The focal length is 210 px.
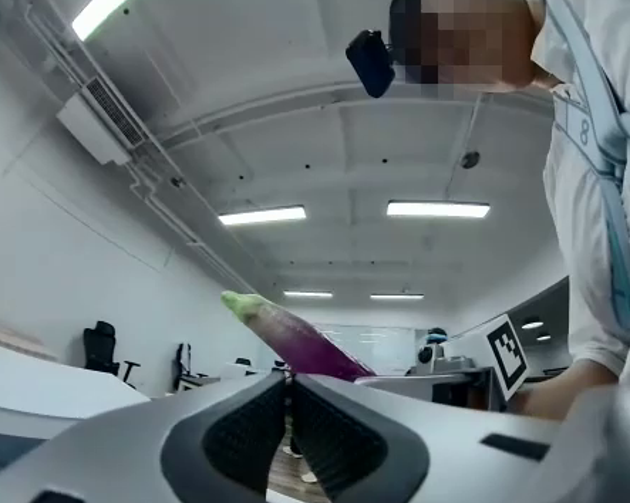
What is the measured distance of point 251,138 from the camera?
2559 millimetres

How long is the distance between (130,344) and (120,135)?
8.894ft

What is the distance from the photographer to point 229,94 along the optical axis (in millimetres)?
1905

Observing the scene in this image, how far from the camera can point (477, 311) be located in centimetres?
392.5

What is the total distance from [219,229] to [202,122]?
239.9cm

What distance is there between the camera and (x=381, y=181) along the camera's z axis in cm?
305.2

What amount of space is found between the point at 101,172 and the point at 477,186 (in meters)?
5.042

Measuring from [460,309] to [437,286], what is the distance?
98.5 cm

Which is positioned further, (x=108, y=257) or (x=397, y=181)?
(x=397, y=181)

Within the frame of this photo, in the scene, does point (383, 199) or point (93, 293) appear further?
point (383, 199)

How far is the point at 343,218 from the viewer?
3867 mm

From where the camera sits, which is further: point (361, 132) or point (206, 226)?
point (206, 226)

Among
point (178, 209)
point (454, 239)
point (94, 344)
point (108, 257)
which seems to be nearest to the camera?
point (94, 344)

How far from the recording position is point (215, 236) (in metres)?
3.938

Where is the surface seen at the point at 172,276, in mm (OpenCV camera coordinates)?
(-2391, 387, 3142)

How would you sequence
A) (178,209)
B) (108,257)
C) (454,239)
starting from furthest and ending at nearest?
(454,239) → (178,209) → (108,257)

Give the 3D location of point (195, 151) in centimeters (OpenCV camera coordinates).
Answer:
(-165.6, -147.2, 266.9)

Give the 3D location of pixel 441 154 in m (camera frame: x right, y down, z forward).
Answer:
(1.624, -1.257, 2.501)

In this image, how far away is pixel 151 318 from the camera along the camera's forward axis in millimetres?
2631

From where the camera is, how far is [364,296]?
19.258ft

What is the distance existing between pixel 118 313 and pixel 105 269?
630mm

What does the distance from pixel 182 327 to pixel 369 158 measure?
158.15 inches

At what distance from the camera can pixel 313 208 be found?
3699 millimetres
